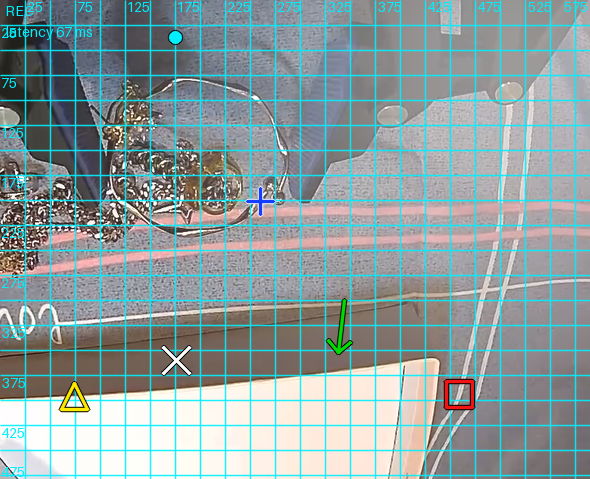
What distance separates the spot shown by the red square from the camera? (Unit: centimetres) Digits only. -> 23.2
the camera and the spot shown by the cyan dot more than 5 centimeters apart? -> Yes
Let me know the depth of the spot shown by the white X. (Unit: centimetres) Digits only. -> 17.5
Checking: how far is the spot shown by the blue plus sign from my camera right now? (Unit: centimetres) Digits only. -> 16.9
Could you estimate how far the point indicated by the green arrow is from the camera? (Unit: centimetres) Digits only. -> 17.0
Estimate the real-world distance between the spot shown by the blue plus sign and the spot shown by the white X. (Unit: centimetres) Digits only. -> 7.9
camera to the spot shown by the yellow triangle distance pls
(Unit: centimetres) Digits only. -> 15.7
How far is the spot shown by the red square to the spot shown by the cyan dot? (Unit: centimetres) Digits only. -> 23.7
